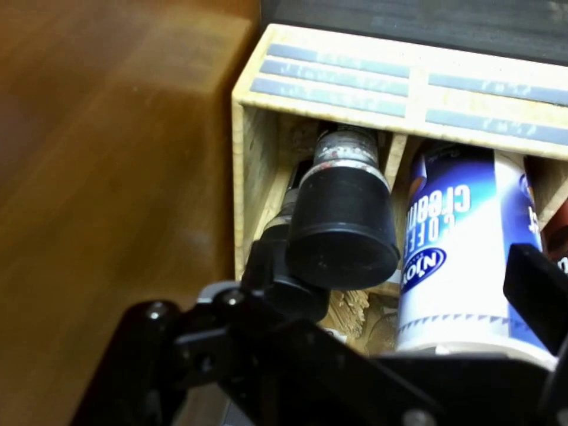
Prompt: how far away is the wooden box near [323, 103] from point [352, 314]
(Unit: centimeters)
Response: approximately 17.1 cm

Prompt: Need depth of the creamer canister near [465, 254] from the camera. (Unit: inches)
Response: approximately 8.4 in

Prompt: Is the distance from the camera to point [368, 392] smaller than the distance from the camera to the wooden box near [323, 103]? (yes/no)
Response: yes

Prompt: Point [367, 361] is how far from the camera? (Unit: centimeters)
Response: approximately 8.4 cm

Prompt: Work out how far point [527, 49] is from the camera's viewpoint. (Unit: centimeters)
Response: approximately 27.5 cm

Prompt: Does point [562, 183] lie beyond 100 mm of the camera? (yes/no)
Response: yes

